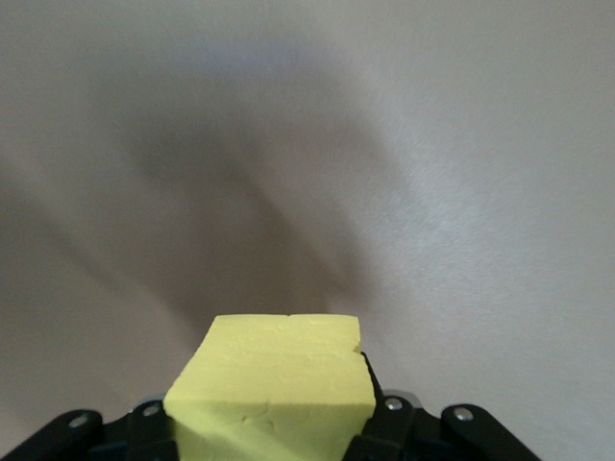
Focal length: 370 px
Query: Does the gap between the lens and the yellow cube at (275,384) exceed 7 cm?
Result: Yes.
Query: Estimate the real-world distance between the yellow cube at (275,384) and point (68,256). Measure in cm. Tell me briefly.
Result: About 14.4 cm apart.
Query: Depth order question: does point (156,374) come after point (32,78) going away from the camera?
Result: Yes.
